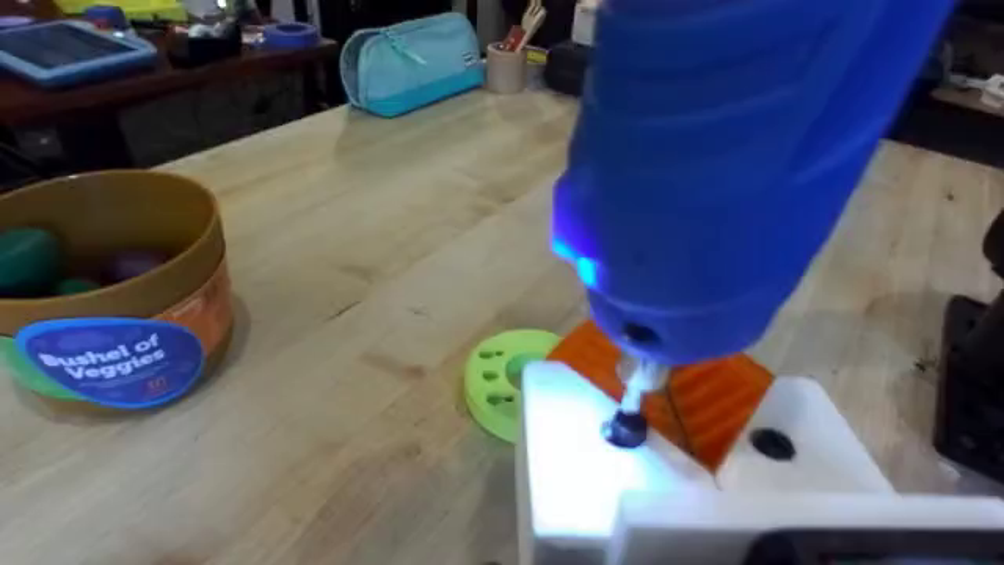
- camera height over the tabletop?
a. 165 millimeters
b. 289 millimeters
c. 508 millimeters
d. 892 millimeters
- b
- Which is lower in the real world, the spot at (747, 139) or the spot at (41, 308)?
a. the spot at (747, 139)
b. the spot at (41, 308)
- b
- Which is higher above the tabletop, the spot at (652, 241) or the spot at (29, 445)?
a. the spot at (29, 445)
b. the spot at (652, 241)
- b
